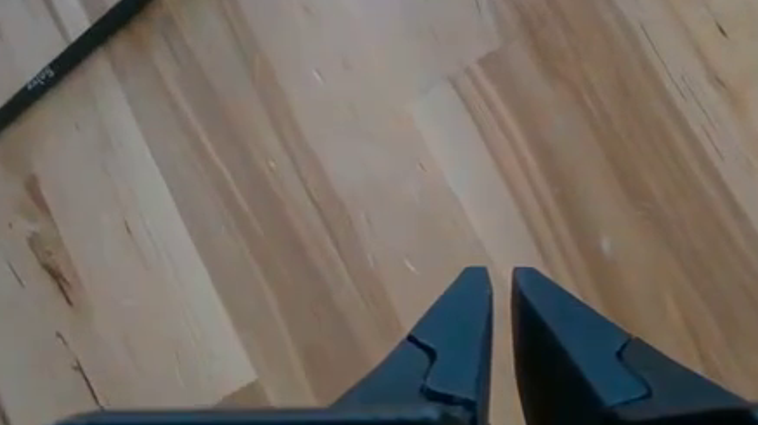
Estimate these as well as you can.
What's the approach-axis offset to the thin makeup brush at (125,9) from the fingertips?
117 millimeters
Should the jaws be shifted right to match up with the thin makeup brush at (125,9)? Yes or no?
No
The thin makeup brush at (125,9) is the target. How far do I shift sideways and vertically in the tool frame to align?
Left: 129 millimeters, up: 47 millimeters
